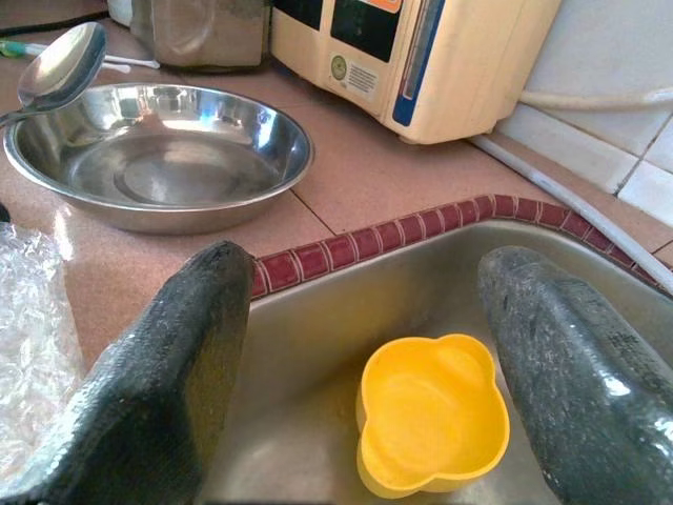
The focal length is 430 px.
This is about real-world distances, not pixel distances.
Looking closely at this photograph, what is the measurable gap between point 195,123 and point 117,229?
4.53 inches

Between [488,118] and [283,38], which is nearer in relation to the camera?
[488,118]

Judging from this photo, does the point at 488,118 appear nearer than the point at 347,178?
No

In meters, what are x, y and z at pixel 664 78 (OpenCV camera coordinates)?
(0.253, -0.130, 0.324)

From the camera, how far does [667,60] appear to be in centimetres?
32.0

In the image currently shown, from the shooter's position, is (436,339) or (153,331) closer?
(153,331)

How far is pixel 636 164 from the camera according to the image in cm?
35.1

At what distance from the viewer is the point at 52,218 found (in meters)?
0.222

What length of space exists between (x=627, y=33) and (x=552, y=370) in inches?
15.06

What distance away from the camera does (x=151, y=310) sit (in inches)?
2.62

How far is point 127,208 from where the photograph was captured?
187mm

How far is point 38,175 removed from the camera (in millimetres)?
194

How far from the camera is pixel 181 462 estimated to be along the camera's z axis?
0.062m

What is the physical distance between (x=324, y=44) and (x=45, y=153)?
23.4 centimetres

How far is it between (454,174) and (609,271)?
0.440 feet

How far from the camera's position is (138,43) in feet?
1.467

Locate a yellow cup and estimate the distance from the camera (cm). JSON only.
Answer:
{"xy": [430, 417], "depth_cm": 30.4}

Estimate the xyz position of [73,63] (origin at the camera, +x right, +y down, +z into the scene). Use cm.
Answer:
(-15.0, -10.3, 23.6)
